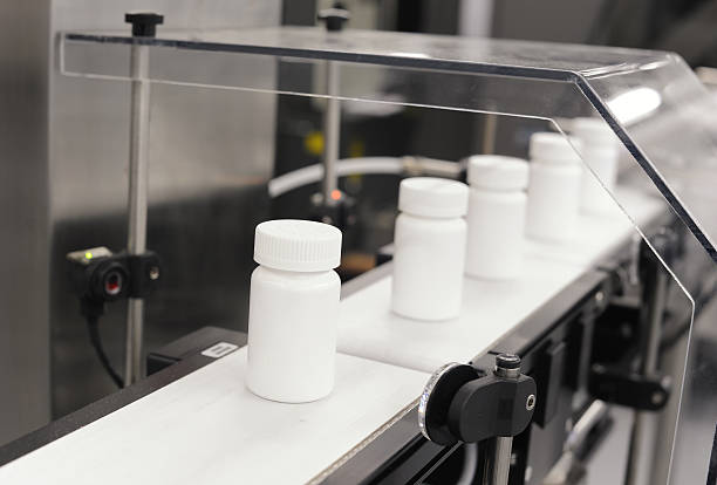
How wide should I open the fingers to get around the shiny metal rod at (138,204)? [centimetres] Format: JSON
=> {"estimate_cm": 1.1}
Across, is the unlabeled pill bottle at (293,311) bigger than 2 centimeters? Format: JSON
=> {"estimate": true}
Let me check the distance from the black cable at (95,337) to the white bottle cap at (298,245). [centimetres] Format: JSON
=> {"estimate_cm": 26.5}
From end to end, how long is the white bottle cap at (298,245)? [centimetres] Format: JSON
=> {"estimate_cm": 4.5}
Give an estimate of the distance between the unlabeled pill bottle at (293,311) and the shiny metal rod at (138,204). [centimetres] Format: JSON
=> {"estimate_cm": 21.9}
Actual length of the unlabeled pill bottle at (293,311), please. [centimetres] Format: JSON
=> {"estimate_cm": 9.6}
